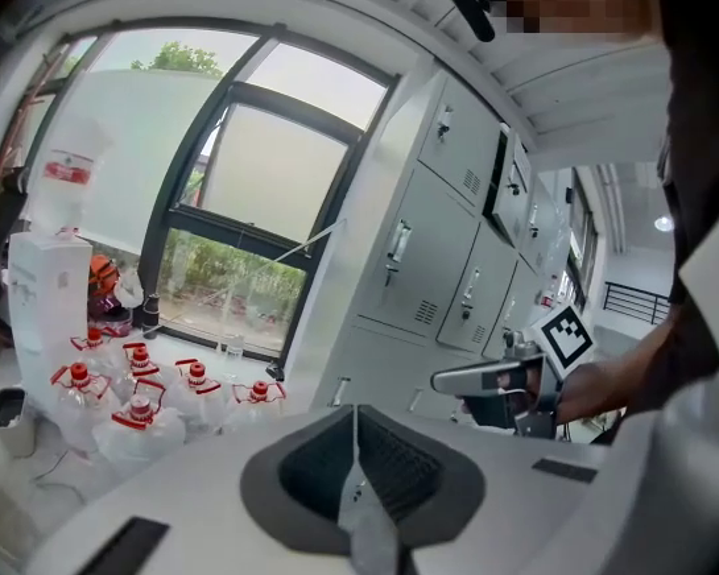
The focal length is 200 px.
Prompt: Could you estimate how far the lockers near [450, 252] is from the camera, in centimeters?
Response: 57.2

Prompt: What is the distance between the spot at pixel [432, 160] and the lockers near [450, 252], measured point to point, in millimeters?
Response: 273

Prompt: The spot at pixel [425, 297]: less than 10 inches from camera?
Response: No

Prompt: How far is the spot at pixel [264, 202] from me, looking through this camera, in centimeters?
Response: 107.1

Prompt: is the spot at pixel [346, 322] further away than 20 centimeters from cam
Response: Yes

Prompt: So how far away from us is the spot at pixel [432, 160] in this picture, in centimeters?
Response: 50.9

